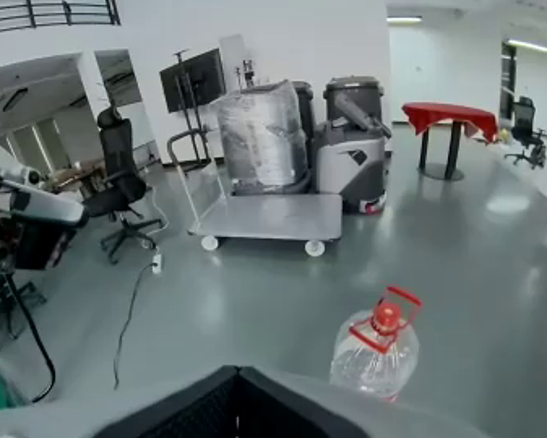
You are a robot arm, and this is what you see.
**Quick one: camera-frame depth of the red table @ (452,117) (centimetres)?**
206.7 cm

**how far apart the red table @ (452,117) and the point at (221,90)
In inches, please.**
106.8 in

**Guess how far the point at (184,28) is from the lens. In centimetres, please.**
310.2 cm

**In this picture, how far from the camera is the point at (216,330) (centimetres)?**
118.0 cm

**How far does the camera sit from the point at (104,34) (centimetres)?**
303.9 cm

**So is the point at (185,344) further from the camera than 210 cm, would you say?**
No

